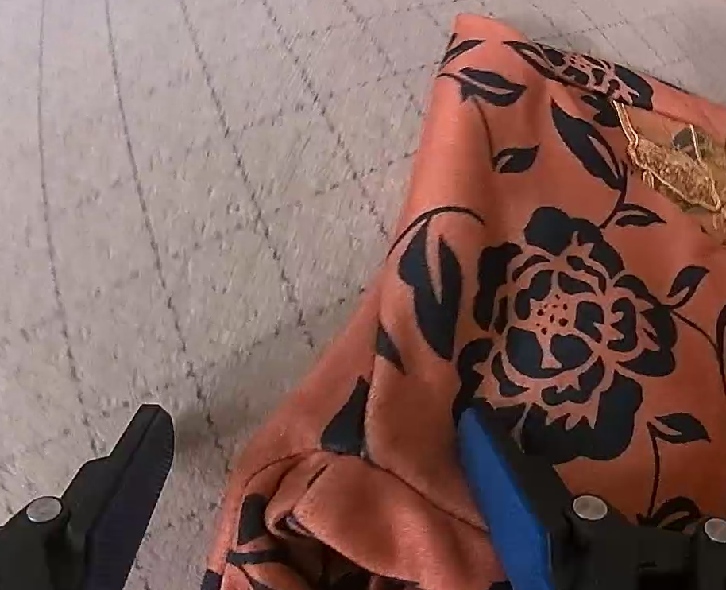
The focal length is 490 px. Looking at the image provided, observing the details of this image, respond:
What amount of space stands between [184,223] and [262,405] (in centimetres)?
5.9

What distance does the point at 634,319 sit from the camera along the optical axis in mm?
134

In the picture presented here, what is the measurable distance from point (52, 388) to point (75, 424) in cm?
1.3

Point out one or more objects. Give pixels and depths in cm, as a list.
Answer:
- pale quilted bed cover [75,134]: 14.4 cm

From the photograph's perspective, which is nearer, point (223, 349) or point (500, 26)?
point (223, 349)

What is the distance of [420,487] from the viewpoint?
0.104 meters

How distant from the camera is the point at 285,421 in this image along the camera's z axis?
111 millimetres

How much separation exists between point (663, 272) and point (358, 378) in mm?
110

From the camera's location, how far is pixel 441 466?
0.109 meters

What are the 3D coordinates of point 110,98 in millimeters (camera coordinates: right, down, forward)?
(-91, -72, 151)

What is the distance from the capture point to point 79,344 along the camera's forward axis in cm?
11.9

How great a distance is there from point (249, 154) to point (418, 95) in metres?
0.066

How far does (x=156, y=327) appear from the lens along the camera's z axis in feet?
0.409

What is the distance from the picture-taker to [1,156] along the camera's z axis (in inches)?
5.40

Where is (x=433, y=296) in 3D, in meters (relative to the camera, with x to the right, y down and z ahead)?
(0.018, 0.000, 0.124)

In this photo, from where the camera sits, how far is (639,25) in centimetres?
22.1

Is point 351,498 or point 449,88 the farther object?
point 449,88

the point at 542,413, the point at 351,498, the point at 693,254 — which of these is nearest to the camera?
the point at 351,498
